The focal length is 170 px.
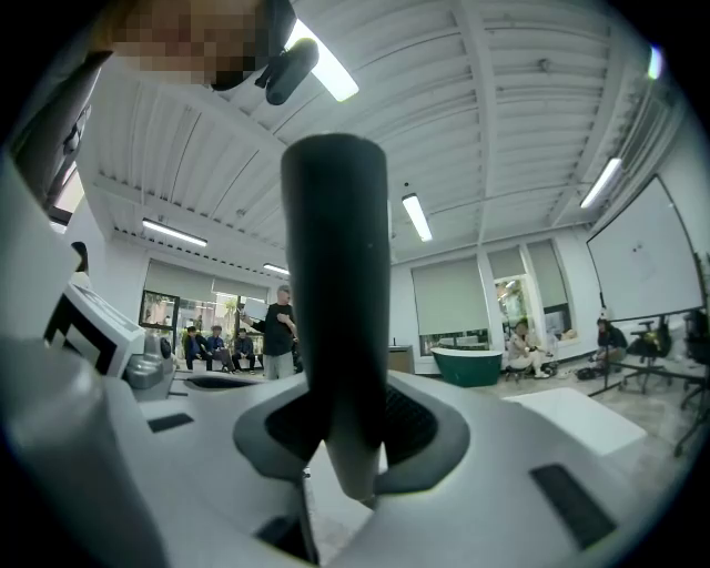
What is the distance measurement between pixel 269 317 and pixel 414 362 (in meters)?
2.965

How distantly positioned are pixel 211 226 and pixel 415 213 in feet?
10.080

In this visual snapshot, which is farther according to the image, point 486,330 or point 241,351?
point 241,351

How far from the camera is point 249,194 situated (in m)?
1.816

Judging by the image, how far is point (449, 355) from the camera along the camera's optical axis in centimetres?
239.3

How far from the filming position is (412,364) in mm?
3031

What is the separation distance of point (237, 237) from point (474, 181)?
12.182 feet

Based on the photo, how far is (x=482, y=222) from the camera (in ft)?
7.513

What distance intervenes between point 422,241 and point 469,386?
9.244 ft

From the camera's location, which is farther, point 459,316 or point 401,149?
point 459,316

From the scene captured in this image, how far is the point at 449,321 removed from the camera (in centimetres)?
321.6

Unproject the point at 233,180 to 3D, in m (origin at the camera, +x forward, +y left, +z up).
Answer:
(1.552, 1.480, 1.260)

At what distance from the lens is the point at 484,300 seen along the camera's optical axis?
115.18 inches

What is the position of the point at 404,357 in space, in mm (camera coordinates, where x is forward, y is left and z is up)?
(2902, -882, -1349)

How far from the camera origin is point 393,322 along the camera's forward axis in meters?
3.821

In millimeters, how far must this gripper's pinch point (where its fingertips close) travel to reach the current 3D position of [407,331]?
3814

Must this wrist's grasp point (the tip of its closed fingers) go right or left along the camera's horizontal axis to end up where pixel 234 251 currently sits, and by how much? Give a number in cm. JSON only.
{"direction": "left", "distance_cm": 267.8}

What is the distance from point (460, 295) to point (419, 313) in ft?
3.141

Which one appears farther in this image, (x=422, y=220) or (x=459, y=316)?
(x=459, y=316)

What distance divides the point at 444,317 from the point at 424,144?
310.4 cm

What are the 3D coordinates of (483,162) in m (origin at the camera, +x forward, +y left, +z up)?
(1.380, -1.436, 1.394)

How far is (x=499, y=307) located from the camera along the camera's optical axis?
2.695m

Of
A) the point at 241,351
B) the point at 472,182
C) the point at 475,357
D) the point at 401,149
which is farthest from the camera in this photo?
the point at 241,351

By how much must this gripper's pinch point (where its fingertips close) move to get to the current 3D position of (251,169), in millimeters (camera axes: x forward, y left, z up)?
(1365, 1171, 1349)

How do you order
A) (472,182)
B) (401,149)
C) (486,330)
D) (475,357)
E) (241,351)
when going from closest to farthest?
(401,149)
(472,182)
(475,357)
(486,330)
(241,351)

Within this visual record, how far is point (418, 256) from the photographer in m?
3.499

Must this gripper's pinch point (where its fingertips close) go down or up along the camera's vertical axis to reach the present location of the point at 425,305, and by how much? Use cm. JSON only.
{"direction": "down", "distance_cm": 40.2}
